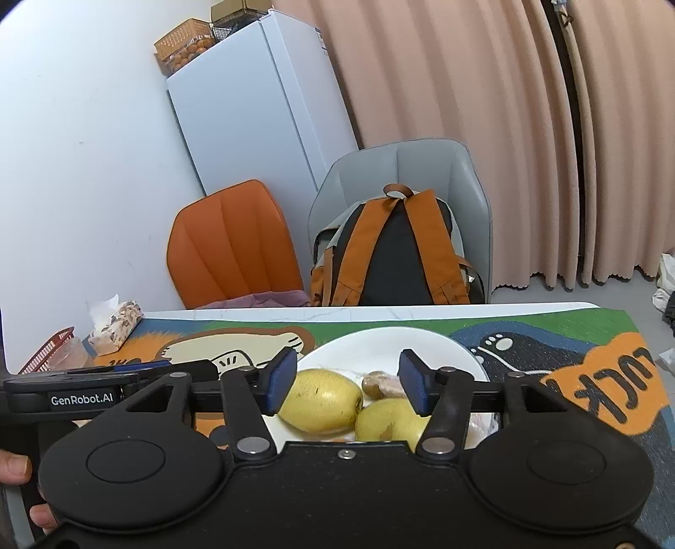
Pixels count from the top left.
Operator: What's the range from the camera to point (89, 394)? Use a full sentence.
Robot: Seen from the camera, point (89, 394) lies at a depth of 10.6 cm.
Operator: How far does the camera sit from point (506, 236)? Use a full sentence.
Robot: Looking through the camera, point (506, 236) is about 132.9 cm away.
Operator: between point (271, 199) and point (611, 341) which is further from camera
Use a full sentence.
Robot: Between point (271, 199) and point (611, 341), the more distant from the lens is point (271, 199).
Operator: Give me the depth of point (133, 226). Use a full sentence.
Robot: Measured from the camera, point (133, 226) is 87.9 cm away.
